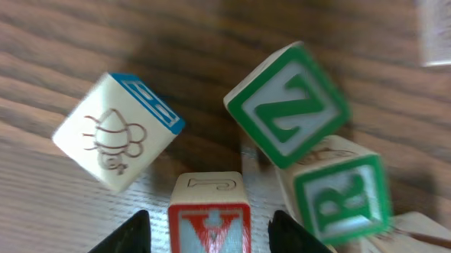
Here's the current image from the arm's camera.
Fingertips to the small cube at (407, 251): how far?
The small cube at (407, 251) is 8.1cm away.
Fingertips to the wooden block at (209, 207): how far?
The wooden block at (209, 207) is 1.4cm away.
